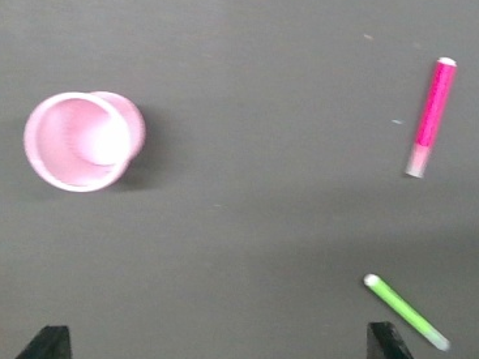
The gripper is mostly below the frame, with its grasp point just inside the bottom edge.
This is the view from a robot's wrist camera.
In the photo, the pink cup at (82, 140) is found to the left of the gripper.
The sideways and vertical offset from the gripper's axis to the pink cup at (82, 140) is 172mm left and 57mm up.
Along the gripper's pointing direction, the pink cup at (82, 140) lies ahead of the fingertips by 381mm.
